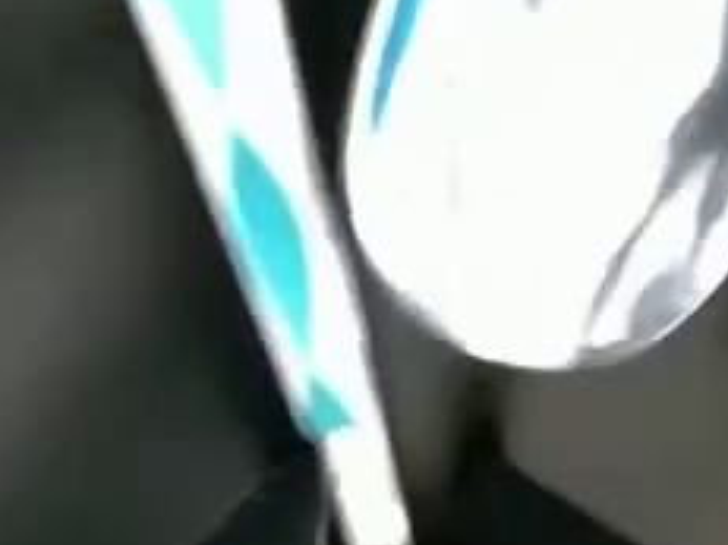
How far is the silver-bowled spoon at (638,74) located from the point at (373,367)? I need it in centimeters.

3.8 centimeters

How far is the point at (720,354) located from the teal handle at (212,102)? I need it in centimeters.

5.6 centimeters

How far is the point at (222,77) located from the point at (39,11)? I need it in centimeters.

1.6 centimeters

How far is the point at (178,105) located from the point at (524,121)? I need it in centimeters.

3.0 centimeters

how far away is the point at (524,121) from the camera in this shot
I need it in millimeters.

83 millimeters

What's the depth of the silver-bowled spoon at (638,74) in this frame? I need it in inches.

3.2 inches

